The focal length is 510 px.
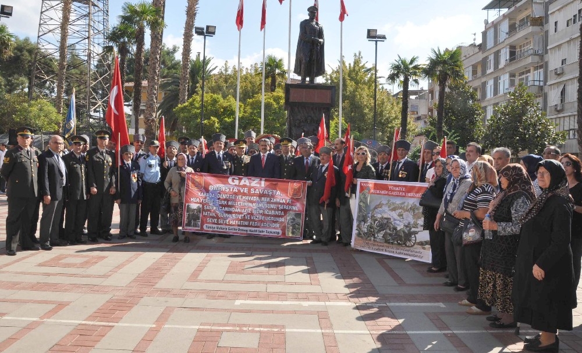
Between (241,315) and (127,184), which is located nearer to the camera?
(241,315)

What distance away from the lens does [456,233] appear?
6270 mm

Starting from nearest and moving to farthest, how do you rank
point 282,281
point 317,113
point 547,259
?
1. point 547,259
2. point 282,281
3. point 317,113

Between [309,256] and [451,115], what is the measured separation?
39149 mm

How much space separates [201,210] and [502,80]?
4707cm

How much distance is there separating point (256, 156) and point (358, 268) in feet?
12.4

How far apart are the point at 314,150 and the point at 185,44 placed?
64.2 ft

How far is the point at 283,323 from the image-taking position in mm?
5438

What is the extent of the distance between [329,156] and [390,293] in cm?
402

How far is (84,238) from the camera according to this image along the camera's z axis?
10.5m

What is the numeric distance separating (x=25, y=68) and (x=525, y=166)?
55.0m

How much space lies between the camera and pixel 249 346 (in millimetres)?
4738

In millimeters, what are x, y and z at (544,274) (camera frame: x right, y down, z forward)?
(2274, 877, 4559)

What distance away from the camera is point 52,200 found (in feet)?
29.9

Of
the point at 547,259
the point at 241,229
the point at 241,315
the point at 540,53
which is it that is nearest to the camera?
the point at 547,259

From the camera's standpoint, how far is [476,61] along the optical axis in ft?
187

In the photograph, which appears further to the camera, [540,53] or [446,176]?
[540,53]

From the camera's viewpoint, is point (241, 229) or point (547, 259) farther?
point (241, 229)

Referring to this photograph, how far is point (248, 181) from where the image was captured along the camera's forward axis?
10.3 m

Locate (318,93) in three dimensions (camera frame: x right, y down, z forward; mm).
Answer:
(859, -2587, 15797)

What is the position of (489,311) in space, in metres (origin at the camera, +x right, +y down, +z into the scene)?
(2.28, 1.56, 5.86)

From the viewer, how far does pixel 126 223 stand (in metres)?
10.6

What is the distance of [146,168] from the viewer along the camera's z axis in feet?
35.8
